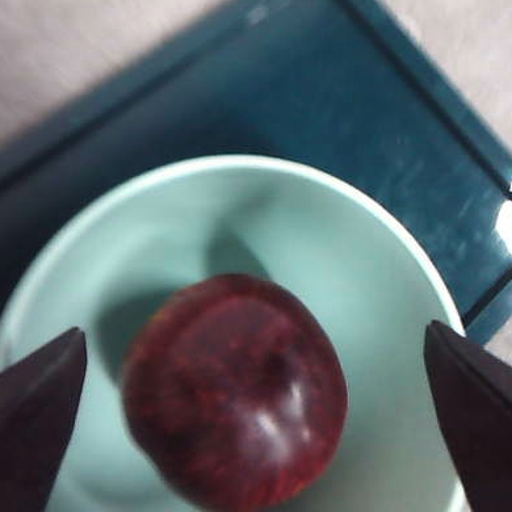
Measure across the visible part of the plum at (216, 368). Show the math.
Real size ≈ 6.0 cm
Opposite edges: (166, 302), (306, 486)
Size in the image = √((306 - 166)² + (486 - 302)²) = 231 px
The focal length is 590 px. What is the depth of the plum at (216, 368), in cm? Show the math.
Distance from the camera = focal length × real size / size in the image = 590 × 6.0 / 231 = 15.3 cm
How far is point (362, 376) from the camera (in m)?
0.189
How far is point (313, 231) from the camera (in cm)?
18.7
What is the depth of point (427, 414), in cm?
16.9
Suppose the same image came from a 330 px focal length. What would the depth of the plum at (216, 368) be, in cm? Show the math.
Distance from the camera = focal length × real size / size in the image = 330 × 6.0 / 231 = 8.6 cm
